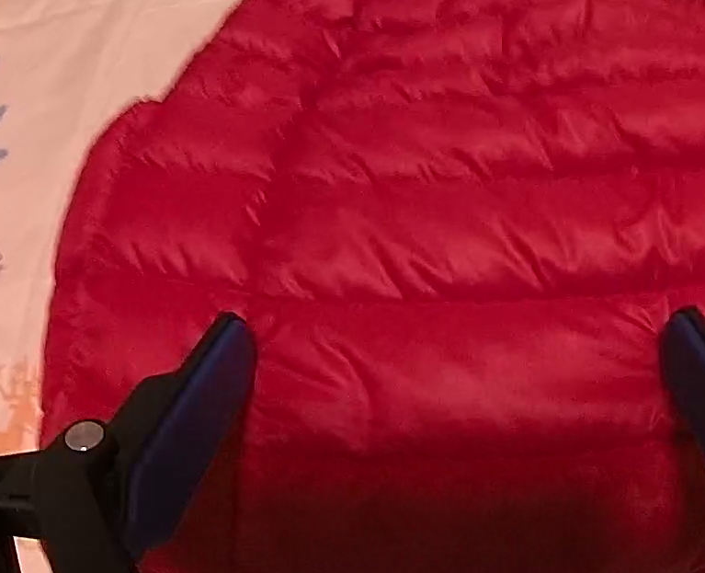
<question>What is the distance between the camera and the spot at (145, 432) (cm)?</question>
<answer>about 8.1 cm</answer>
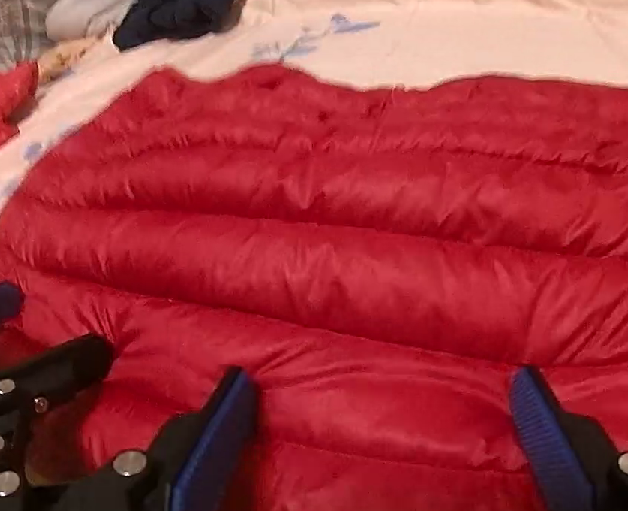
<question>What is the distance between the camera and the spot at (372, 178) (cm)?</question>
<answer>about 14.2 cm</answer>
